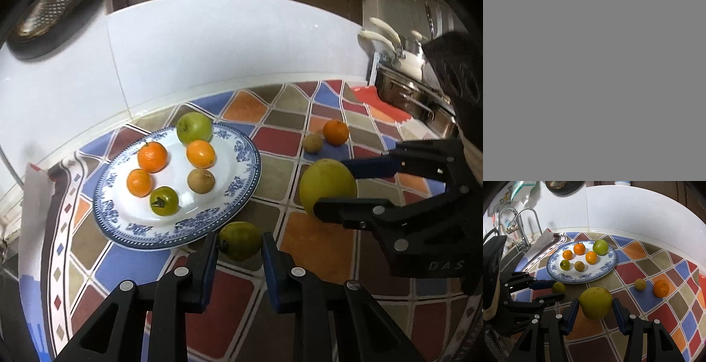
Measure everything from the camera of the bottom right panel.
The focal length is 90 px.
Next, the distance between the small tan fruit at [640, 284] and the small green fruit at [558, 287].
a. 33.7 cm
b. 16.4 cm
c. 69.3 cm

b.

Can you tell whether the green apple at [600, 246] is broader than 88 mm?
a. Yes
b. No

b.

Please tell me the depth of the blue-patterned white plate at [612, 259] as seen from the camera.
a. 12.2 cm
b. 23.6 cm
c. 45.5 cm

b.

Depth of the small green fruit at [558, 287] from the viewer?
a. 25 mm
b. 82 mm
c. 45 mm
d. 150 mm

d.

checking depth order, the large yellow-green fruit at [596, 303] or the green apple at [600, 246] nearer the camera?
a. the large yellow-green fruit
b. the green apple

a.

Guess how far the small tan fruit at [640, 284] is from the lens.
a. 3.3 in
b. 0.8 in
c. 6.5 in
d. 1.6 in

c.

